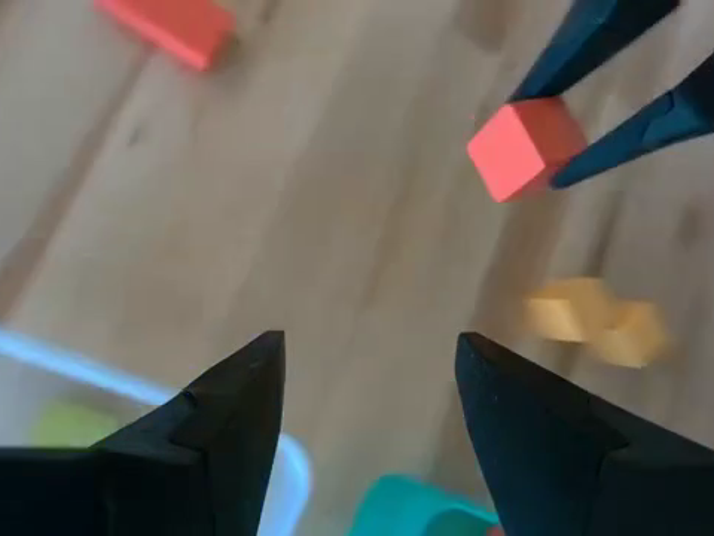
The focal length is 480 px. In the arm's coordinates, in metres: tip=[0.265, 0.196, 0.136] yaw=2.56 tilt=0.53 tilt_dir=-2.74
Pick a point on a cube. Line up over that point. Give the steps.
Cube: pixel (571, 307)
Going straight down, the gripper lands at: (266, 331)
Offset right in the image ≈ 0.179 m
Offset up in the image ≈ 0.012 m
Image right, in the arm's axes = (cos(yaw), sin(yaw)) = (cos(2.56), sin(2.56)) = (-0.836, 0.549)
Image up, in the arm's axes = (-sin(yaw), cos(yaw)) = (-0.549, -0.836)
Move = offset right * image right + offset up * image up = 0.179 * (-0.836, 0.549) + 0.012 * (-0.549, -0.836) = (-0.156, 0.088) m
Target = tip + move = (0.265, 0.196) + (-0.156, 0.088) = (0.109, 0.284) m
Length of the move = sqrt((-0.156)^2 + 0.088^2) = 0.179 m
Lined up to begin with (within 0.02 m)? 0.179 >= 0.02, so no
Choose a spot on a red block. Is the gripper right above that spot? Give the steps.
Red block: pixel (531, 139)
Going straight down, the gripper lands at: (266, 331)
Offset right in the image ≈ 0.084 m
Offset up in the image ≈ 0.076 m
Image right, in the arm's axes = (cos(yaw), sin(yaw)) = (cos(2.56), sin(2.56)) = (-0.836, 0.549)
Image up, in the arm's axes = (-sin(yaw), cos(yaw)) = (-0.549, -0.836)
Move = offset right * image right + offset up * image up = 0.084 * (-0.836, 0.549) + 0.076 * (-0.549, -0.836) = (-0.112, -0.017) m
Target = tip + move = (0.265, 0.196) + (-0.112, -0.017) = (0.153, 0.179) m
Length of the move = sqrt((-0.112)^2 + (-0.017)^2) = 0.113 m
Lined up (within 0.02 m)? 0.113 >= 0.02, so no
